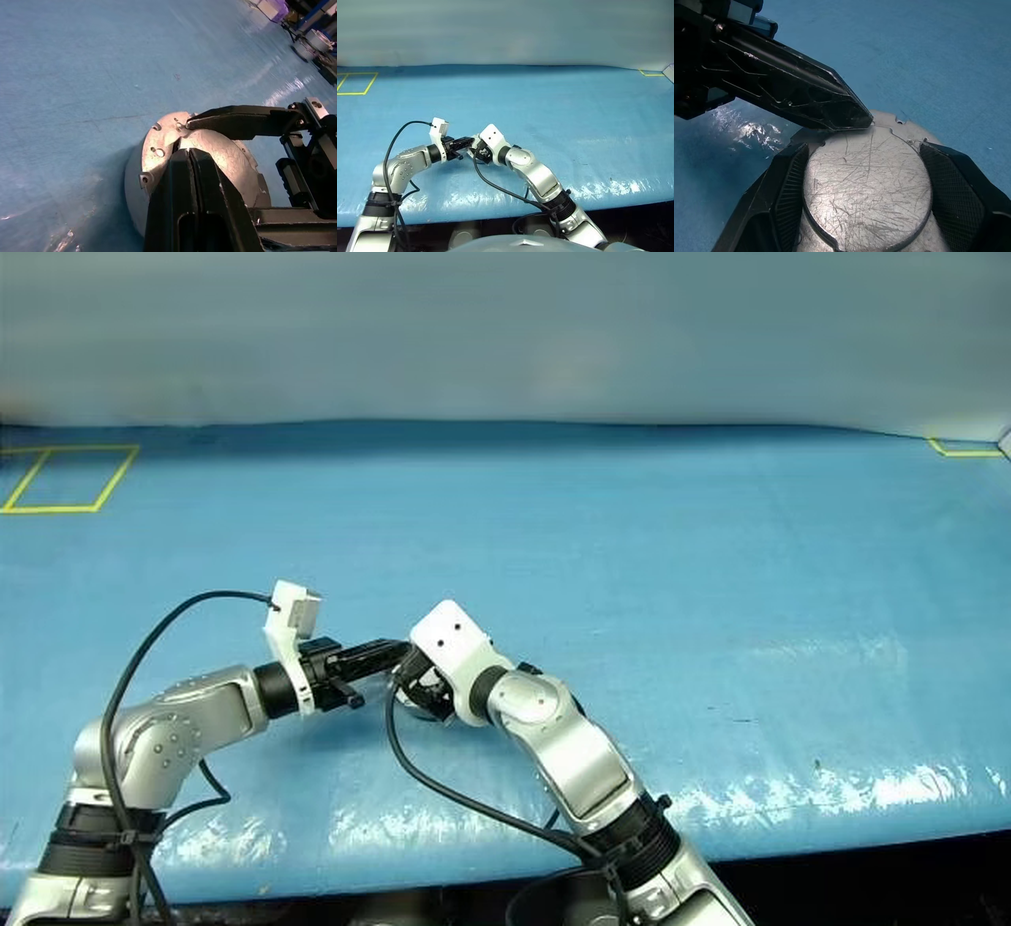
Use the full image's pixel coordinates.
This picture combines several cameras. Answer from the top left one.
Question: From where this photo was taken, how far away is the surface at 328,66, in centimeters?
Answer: about 70.4 centimeters

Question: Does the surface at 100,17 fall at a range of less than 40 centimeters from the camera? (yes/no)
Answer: yes

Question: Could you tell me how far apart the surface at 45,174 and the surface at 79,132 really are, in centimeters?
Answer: about 3.8 centimeters

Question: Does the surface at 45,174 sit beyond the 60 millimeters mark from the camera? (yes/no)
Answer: yes

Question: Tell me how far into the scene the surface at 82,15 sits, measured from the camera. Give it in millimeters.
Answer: about 236 millimeters

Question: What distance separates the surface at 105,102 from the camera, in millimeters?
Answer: about 182 millimeters

